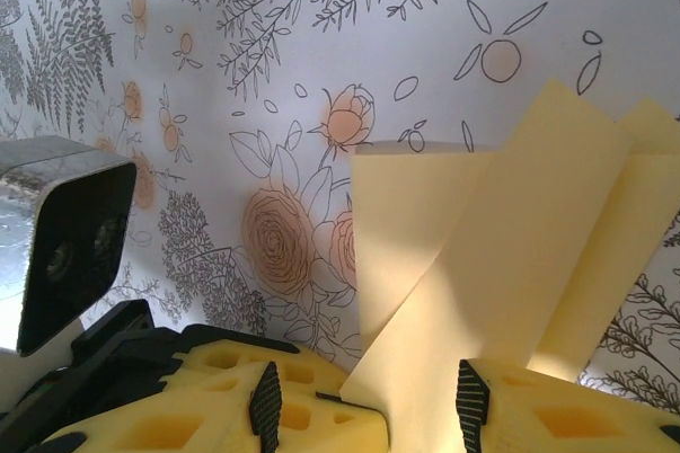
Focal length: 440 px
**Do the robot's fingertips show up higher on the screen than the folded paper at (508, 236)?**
No

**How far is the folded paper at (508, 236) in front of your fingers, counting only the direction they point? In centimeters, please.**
1.7 cm

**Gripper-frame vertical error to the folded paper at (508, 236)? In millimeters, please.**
Up 25 mm

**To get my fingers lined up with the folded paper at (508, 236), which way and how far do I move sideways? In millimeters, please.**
Right 31 mm

